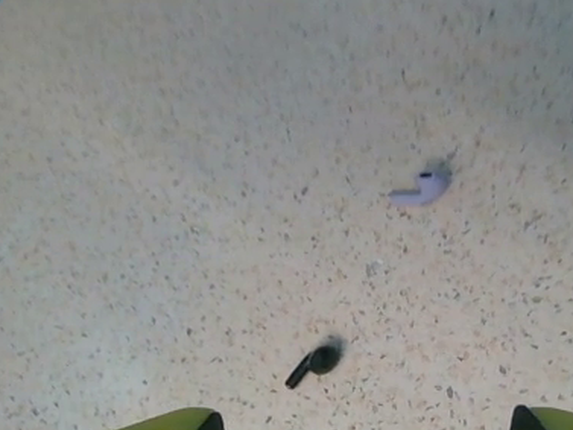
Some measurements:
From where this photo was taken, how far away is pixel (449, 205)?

29.5 cm

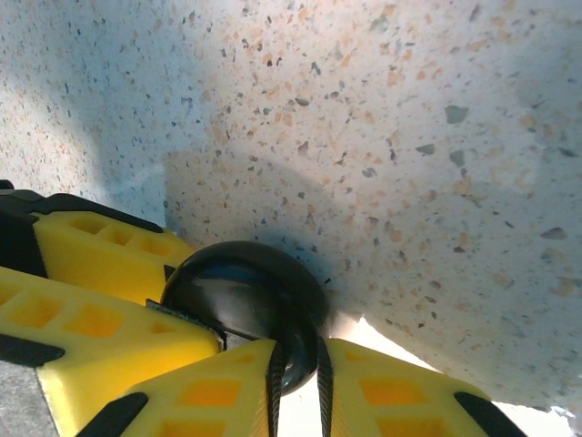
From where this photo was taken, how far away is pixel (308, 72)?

8.8 cm

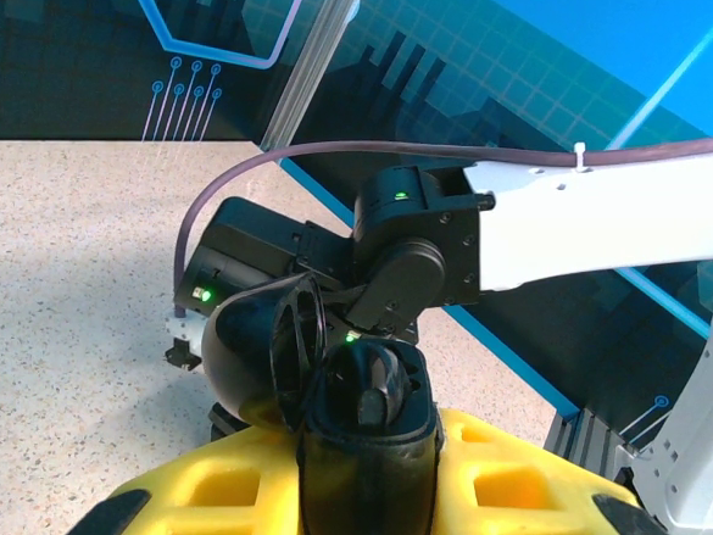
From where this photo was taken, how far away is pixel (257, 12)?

72.1 cm

